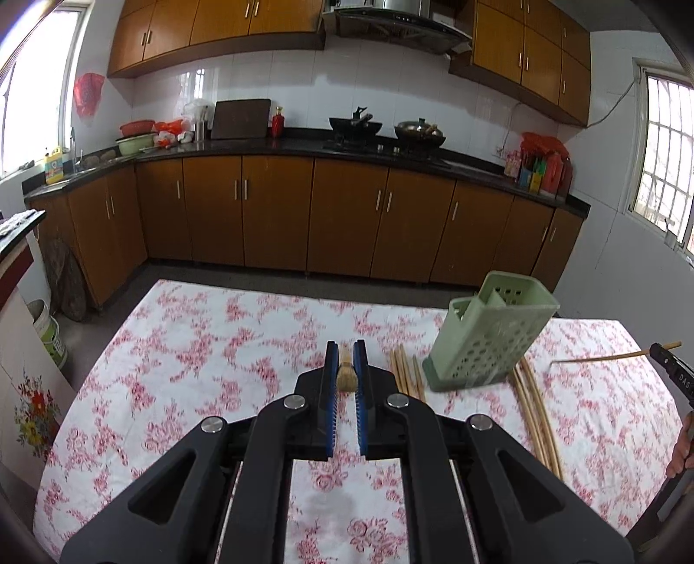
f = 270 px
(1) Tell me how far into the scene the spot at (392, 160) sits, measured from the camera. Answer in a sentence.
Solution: The distance between the lens and the spot at (392, 160) is 123.3 cm.
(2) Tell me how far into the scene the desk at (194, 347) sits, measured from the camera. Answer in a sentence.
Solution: The distance between the lens and the desk at (194, 347) is 30.4 cm.
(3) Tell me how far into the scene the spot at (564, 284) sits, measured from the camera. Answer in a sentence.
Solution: The distance between the lens and the spot at (564, 284) is 158.7 cm.
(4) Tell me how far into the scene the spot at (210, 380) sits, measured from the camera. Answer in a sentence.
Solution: The distance between the lens and the spot at (210, 380) is 27.0 cm.
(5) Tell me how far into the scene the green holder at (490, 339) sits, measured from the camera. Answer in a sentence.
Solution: The distance between the lens and the green holder at (490, 339) is 25.4 cm.
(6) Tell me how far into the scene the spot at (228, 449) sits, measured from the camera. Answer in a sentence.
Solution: The distance between the lens and the spot at (228, 449) is 6.2 cm.
